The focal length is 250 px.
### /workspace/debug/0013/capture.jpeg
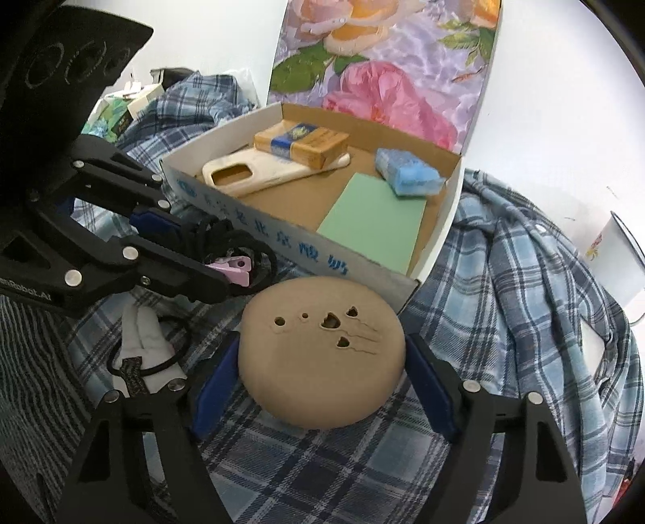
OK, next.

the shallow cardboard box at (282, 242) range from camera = 148mm.
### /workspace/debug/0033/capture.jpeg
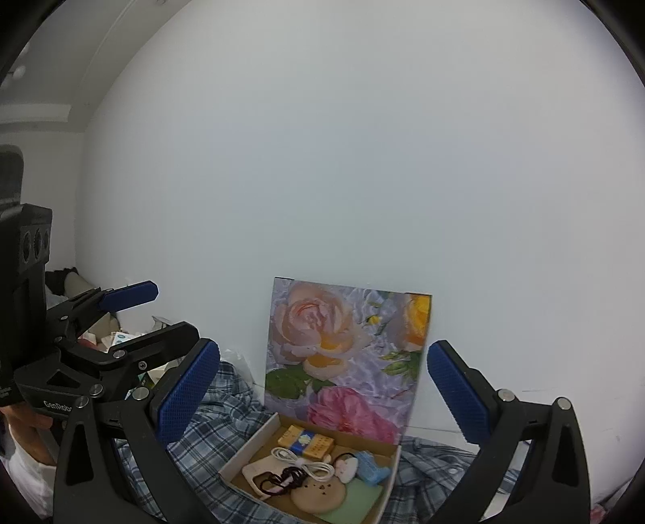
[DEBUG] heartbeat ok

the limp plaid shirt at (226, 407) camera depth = 417mm.
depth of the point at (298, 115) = 438mm.
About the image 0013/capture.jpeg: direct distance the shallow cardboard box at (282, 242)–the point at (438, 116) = 218mm.
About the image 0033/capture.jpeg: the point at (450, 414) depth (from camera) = 377mm.
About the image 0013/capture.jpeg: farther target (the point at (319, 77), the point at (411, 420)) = The point at (319, 77).
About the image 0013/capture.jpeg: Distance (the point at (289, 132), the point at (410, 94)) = 143mm.
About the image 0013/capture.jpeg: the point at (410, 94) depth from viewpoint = 212mm.
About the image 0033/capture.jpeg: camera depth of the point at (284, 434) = 363mm.
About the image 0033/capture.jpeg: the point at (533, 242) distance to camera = 293mm.
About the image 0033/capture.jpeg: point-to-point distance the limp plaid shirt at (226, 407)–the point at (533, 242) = 640mm.
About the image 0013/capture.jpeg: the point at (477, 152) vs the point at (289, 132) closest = The point at (289, 132).
